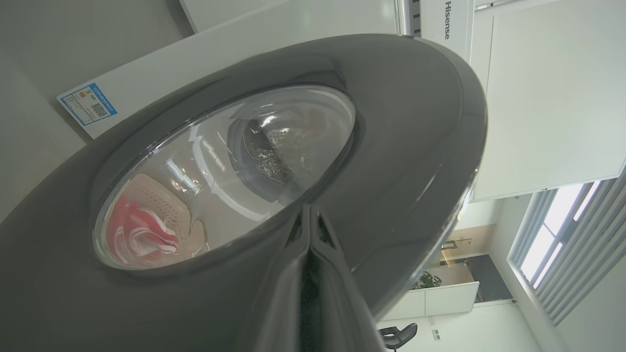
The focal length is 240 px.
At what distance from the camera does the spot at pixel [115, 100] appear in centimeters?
39.9 centimetres.

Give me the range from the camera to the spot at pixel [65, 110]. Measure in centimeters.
40.1 centimetres.

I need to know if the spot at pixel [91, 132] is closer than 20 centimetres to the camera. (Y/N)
N.

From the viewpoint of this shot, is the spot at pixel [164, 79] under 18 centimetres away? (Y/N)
N.

